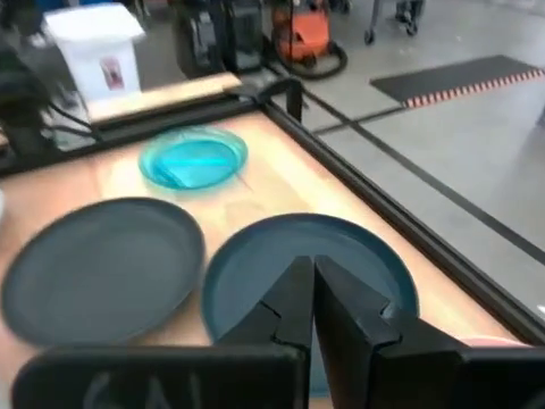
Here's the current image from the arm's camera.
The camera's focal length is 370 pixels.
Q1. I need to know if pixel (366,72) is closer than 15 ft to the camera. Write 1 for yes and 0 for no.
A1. 1

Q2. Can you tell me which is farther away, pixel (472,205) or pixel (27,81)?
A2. pixel (472,205)

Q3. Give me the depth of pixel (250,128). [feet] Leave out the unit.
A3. 2.0

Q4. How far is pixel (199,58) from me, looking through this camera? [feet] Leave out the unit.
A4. 8.9

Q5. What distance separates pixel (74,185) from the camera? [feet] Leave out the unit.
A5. 1.6

